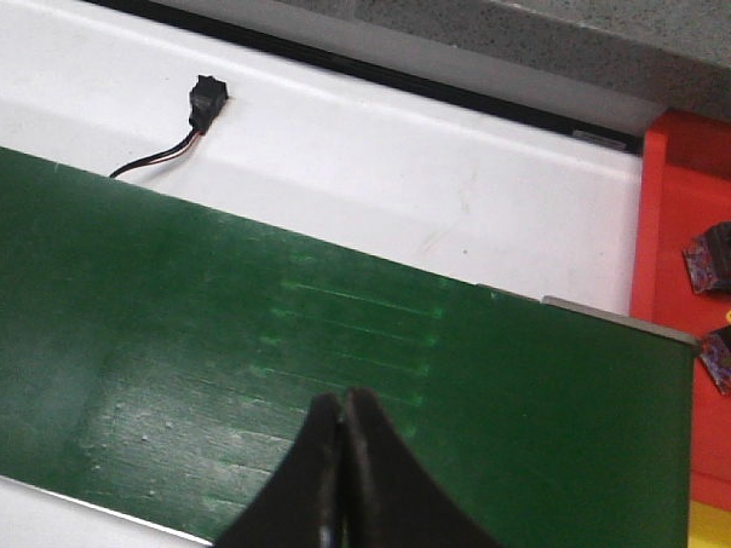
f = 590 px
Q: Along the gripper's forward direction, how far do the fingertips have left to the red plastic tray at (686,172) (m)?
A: 0.310
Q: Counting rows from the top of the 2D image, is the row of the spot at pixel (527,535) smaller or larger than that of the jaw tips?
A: larger
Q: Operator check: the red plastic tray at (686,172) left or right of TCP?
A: right
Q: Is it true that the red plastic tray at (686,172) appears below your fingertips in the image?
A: no
